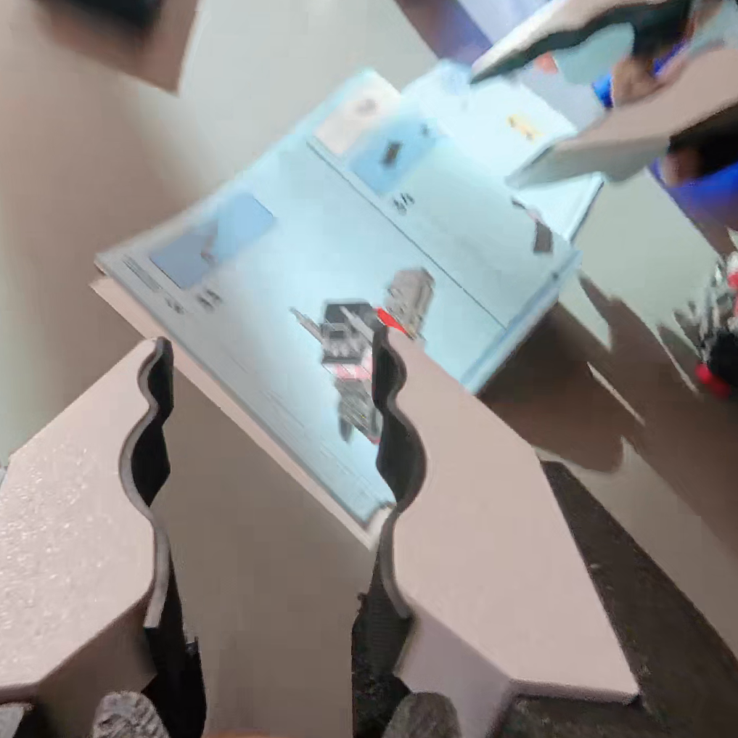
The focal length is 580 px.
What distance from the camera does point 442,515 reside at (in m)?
0.09

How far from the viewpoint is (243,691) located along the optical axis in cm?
14.4

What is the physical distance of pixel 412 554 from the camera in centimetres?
7.8

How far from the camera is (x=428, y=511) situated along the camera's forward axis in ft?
0.28

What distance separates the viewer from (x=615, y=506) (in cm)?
25.8

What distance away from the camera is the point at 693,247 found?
0.44m

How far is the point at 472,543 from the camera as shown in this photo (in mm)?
81

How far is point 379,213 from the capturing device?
0.824 feet

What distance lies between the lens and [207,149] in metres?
0.25
